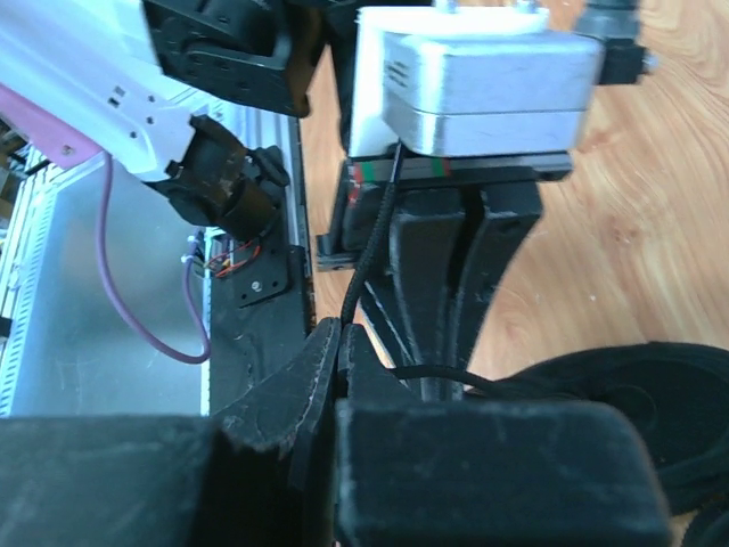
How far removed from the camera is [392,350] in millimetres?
228

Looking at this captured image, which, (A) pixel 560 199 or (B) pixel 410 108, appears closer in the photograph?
(B) pixel 410 108

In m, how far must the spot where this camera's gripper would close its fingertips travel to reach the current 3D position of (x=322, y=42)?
0.157

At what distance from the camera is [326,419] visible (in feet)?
0.268

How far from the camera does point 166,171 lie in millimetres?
409

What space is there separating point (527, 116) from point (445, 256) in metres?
0.067

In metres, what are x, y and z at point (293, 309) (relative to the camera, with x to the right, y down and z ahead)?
(-0.071, 0.036, 0.487)

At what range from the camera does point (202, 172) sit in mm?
430

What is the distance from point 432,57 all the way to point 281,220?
17.65 inches

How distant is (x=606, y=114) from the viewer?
0.416 metres

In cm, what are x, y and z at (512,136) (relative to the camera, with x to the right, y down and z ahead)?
(3.3, -3.1, 10.9)

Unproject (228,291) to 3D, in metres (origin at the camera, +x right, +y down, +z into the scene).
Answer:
(-0.149, 0.019, 0.536)

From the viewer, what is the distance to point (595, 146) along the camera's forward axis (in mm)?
410

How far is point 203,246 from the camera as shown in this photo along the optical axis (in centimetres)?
58.9

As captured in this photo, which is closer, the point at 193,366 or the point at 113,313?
the point at 193,366

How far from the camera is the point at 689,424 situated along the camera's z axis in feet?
0.842

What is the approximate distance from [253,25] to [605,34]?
157 millimetres

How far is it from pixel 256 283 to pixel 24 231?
1.872ft

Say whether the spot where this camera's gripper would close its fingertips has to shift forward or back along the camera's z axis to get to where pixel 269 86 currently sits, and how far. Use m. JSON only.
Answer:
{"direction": "forward", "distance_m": 0.076}

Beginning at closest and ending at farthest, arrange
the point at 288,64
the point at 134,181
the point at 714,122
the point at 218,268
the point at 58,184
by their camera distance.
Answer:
the point at 288,64, the point at 714,122, the point at 218,268, the point at 134,181, the point at 58,184

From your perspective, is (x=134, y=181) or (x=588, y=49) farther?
(x=134, y=181)

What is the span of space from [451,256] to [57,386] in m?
0.626

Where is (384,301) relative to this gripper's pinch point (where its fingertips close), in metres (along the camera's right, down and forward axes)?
(0.015, -0.005, 0.067)

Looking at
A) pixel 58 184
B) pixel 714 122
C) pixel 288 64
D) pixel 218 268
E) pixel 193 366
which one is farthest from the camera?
pixel 58 184

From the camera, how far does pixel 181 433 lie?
0.114 feet

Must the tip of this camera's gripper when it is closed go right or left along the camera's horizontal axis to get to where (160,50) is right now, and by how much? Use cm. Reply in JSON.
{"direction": "left", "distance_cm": 9.2}

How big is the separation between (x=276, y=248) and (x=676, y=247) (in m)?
0.361
